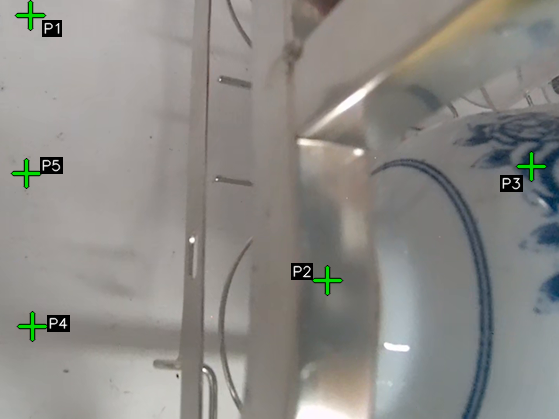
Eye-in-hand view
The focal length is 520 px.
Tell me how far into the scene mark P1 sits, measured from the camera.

20.7 centimetres

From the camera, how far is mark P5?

19.0 centimetres

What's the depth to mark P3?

11.5 centimetres

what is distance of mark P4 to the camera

17.9 centimetres

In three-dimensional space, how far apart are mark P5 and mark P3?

16.7 centimetres

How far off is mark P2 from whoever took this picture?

6.3 centimetres

